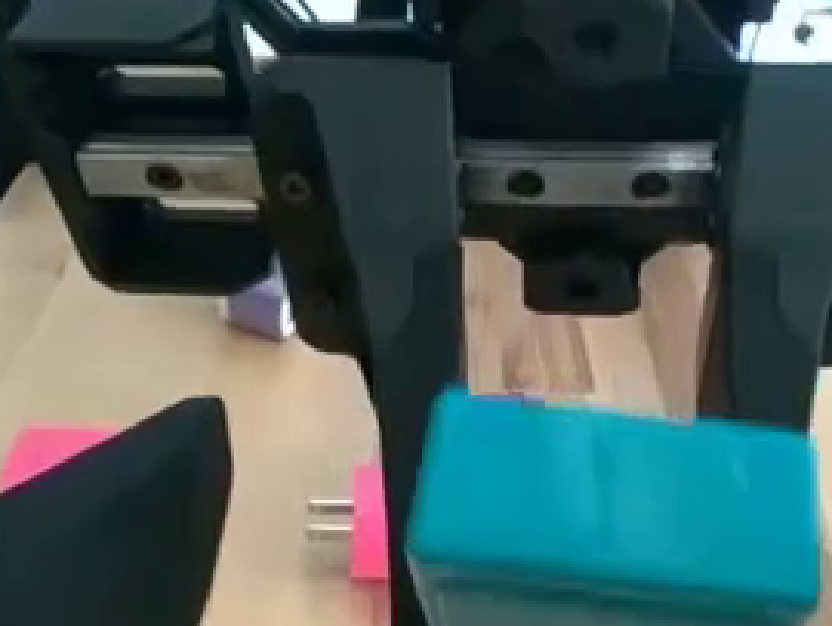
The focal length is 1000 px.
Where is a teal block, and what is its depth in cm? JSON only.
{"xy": [611, 547], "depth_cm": 8.6}
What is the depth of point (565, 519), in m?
0.087
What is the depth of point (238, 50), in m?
0.161
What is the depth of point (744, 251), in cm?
13.5
